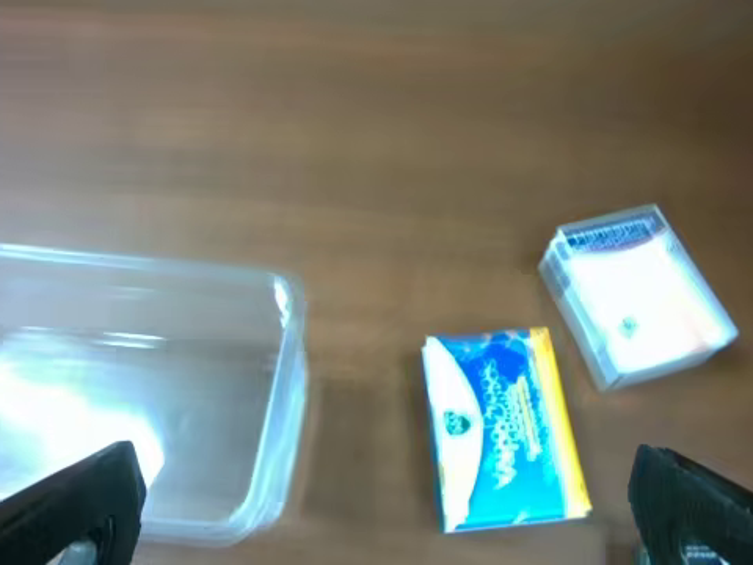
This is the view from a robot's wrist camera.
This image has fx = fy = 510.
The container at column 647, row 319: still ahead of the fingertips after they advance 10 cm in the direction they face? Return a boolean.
True
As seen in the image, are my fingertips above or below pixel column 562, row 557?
The fingertips appear above pixel column 562, row 557 in the image.
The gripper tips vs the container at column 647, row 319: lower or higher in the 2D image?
In the 2D image, the gripper tips appear lower than the container at column 647, row 319.
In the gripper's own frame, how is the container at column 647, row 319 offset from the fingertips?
In the end effector's own frame, reaching the container at column 647, row 319 takes a move of 6.1 in to the right, 3.4 in down and 8.4 in forward.
